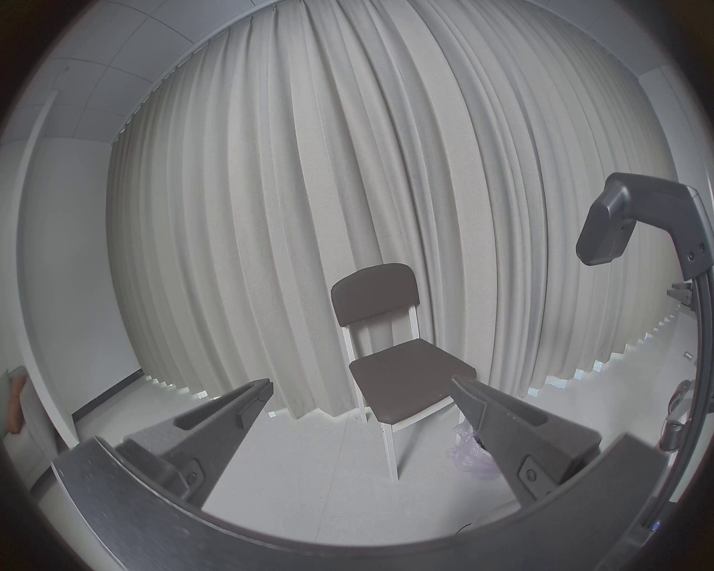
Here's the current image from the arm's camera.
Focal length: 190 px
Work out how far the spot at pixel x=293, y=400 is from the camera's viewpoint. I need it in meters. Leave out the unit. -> 0.959
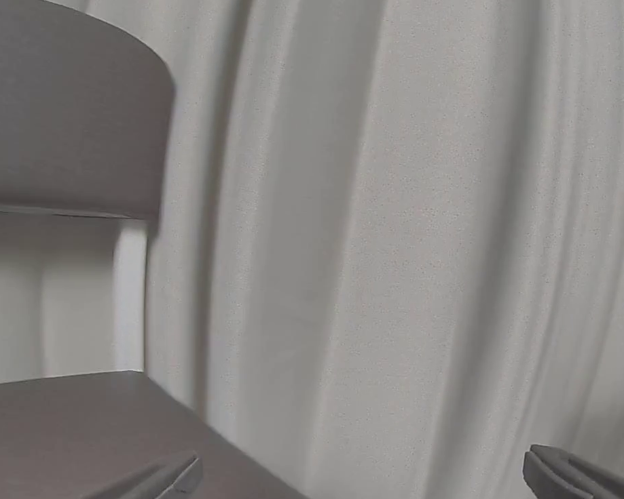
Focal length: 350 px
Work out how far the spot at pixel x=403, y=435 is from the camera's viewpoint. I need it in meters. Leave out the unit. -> 0.361
